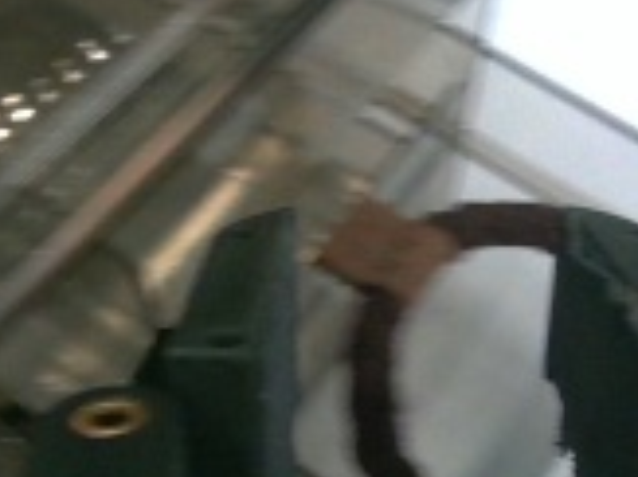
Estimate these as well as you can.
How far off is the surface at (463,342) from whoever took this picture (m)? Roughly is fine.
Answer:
0.19 m
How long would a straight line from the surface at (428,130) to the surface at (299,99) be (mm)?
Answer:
51 mm
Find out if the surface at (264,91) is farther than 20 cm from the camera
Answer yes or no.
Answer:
no
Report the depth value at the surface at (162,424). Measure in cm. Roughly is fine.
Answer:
7 cm
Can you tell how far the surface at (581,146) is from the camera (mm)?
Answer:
139 mm
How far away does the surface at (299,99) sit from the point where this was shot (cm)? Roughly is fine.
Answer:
11 cm
